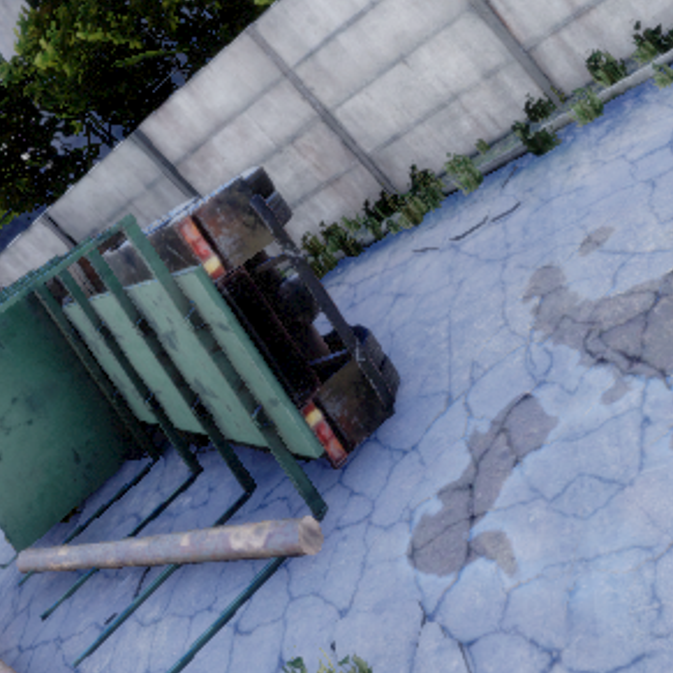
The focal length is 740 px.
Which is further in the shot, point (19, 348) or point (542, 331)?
point (19, 348)

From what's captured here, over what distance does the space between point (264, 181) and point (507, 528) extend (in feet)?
12.0

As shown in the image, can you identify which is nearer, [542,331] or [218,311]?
[218,311]

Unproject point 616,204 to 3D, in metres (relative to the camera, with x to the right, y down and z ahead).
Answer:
(2.75, -1.41, 8.13)

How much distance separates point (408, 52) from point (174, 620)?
26.3ft

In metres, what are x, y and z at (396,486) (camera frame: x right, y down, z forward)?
(0.45, 1.26, 7.14)

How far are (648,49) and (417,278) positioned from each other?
4169 mm

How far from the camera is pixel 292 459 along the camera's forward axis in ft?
24.1

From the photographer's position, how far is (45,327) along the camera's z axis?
433 inches

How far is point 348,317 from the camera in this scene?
10387 millimetres

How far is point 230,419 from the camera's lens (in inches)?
315

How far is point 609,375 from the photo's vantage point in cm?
645

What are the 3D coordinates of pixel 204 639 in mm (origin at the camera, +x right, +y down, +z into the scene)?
(-1192, 2528, 6791)

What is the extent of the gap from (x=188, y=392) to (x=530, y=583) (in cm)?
404

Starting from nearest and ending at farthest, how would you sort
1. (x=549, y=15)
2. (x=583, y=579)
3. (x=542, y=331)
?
(x=583, y=579) → (x=542, y=331) → (x=549, y=15)

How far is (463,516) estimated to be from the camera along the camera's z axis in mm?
6355

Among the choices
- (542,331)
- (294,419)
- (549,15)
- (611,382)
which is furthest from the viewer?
(549,15)

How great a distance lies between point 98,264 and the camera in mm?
7688

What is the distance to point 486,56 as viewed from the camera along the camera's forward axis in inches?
418

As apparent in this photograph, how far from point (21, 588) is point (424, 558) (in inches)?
288

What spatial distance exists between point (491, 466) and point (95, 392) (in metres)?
6.96

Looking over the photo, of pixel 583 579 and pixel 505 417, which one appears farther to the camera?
pixel 505 417

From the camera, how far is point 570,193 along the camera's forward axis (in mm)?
8916
